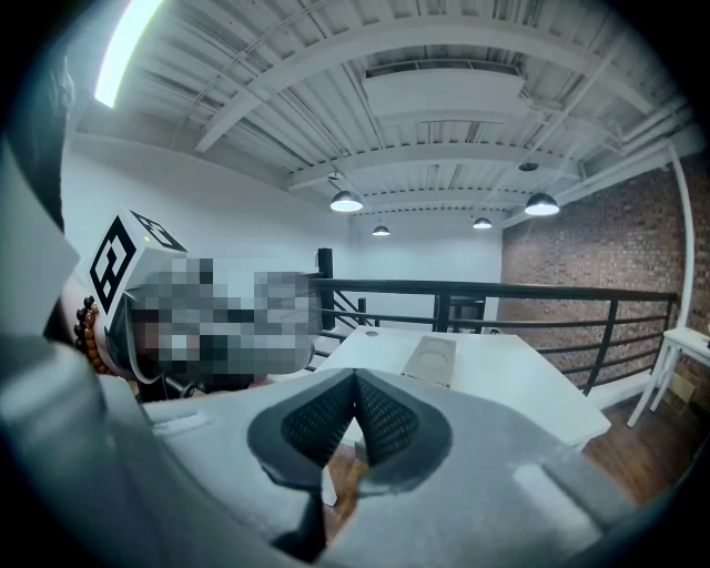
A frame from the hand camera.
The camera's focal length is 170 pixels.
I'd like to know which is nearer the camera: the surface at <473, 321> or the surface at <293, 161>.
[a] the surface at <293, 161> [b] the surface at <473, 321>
[b]
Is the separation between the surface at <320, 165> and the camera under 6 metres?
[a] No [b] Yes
[b]
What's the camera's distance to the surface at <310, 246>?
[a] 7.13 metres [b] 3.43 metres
[b]
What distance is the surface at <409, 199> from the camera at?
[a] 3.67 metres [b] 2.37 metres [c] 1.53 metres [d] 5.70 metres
[a]
